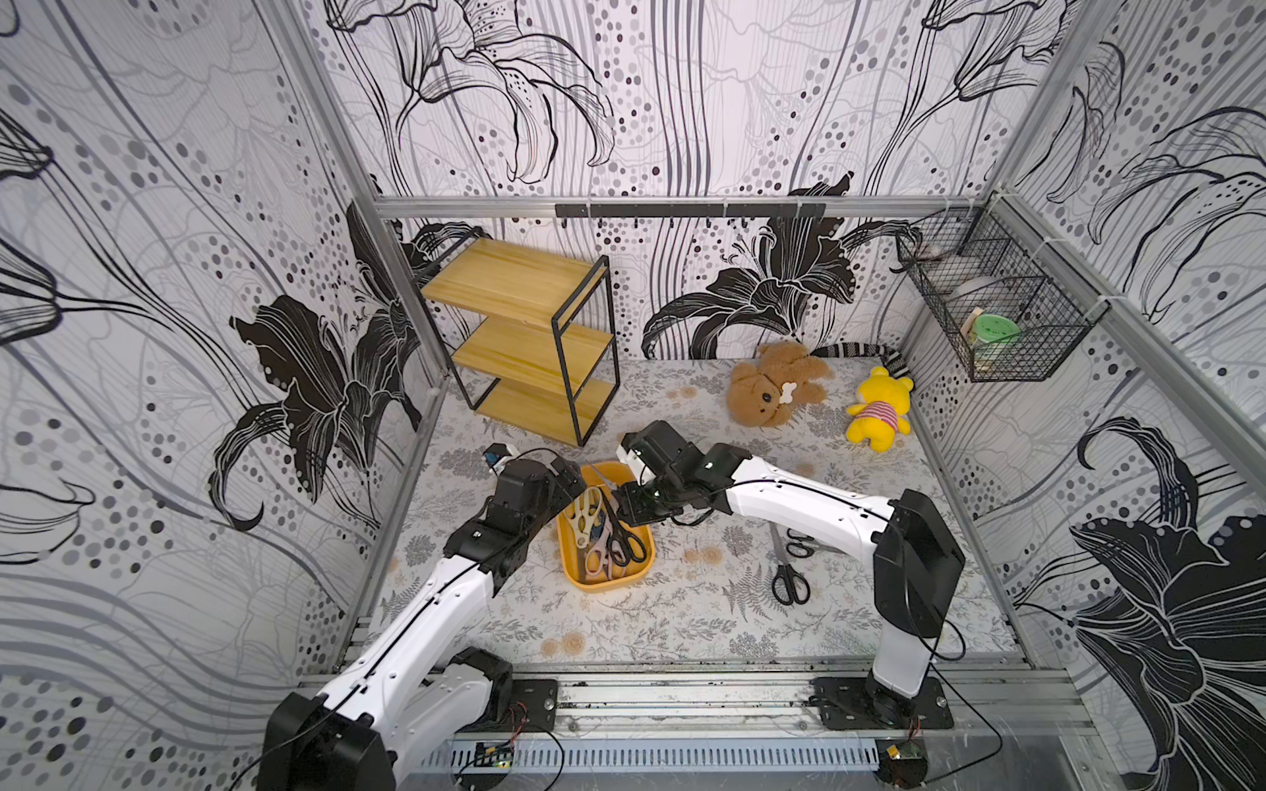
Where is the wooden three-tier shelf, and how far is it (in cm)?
(520, 325), 81.3 cm
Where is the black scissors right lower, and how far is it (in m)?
(788, 585), 0.873 m
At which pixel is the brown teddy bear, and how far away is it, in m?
(763, 393), 1.033 m
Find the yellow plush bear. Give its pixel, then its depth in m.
(885, 400), 1.051 m
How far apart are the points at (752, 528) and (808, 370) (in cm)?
37.3
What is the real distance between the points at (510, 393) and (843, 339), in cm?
84.4
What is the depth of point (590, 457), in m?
1.057
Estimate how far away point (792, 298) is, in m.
1.142
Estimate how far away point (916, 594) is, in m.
0.452
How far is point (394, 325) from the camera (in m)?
1.049
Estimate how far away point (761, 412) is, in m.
1.062
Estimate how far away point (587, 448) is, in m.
1.071
